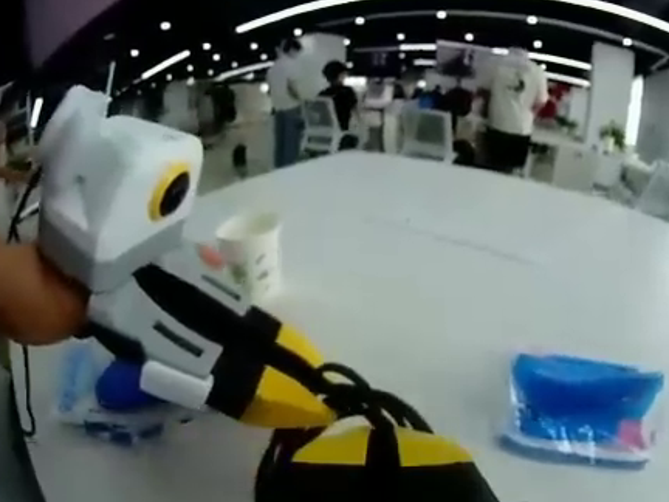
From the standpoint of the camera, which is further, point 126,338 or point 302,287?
point 302,287

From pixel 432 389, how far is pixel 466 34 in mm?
5755

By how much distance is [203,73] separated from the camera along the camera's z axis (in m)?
4.645

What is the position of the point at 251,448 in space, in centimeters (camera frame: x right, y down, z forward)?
(-6.1, 13.2, 19.1)

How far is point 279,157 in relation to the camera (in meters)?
3.711

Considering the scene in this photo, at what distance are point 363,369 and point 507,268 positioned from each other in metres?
0.256

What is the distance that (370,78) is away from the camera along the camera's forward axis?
3.218 m

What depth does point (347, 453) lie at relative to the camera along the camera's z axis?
8.2cm

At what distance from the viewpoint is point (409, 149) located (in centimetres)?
266.9

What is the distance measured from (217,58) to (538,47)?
5198mm

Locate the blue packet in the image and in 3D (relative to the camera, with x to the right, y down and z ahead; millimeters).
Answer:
(583, 406), at (179, 111, 169)

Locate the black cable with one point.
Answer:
(409,412)

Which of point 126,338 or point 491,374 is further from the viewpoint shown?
point 491,374

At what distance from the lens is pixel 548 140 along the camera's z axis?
2.378m

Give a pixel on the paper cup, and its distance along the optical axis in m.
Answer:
(247, 254), 0.322 m

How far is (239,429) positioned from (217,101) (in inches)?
221.53

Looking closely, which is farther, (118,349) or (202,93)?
(202,93)

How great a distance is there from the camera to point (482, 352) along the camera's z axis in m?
0.259

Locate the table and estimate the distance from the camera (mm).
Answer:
[497, 293], 339 mm

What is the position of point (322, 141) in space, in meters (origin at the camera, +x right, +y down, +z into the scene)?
(-0.120, -0.966, 2.804)

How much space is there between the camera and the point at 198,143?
0.147 meters
